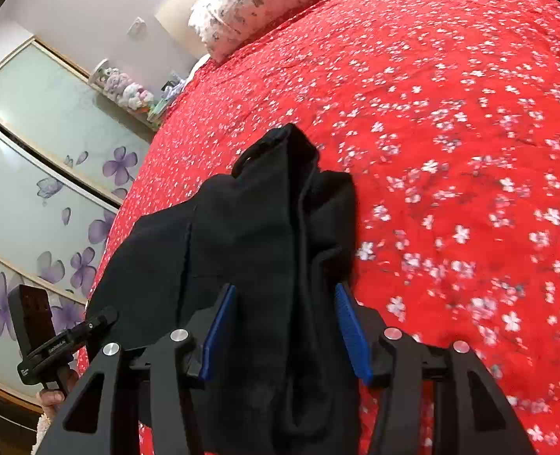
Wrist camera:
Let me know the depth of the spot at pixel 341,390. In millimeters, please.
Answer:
84 millimeters
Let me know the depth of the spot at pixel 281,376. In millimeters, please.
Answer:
89 millimeters
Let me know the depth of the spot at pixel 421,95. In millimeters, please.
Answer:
159 millimeters
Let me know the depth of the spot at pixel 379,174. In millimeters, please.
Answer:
158 millimeters
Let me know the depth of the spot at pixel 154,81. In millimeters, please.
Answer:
1536 millimeters
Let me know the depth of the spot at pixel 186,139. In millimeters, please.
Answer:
556 millimeters
